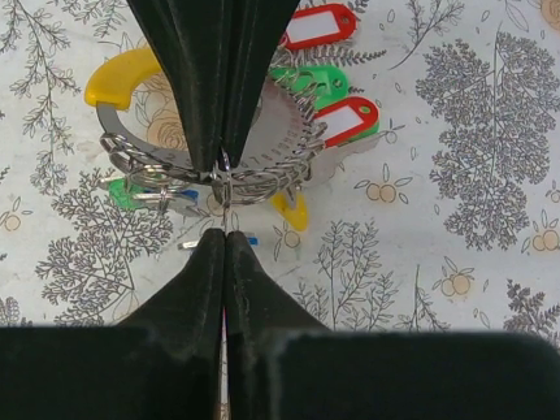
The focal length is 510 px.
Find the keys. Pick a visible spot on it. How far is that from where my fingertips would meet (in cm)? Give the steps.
Where the fingertips would meet: pixel (225, 243), depth: about 14.9 cm
Keys: pixel (318, 27), depth: about 27.8 cm
Ahead = object depth - fingertip depth = 27.8 - 14.9 = 12.9 cm
Right of the fingertips: about 5.0 cm
Down from the fingertips: about -10.2 cm
Total distance = sqrt(ahead^2 + right^2 + down^2) = sqrt(12.9^2 + 5.0^2 + (-10.2)^2) = 17.2 cm
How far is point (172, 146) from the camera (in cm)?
26.3
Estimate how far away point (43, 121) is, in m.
0.26
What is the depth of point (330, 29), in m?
0.28
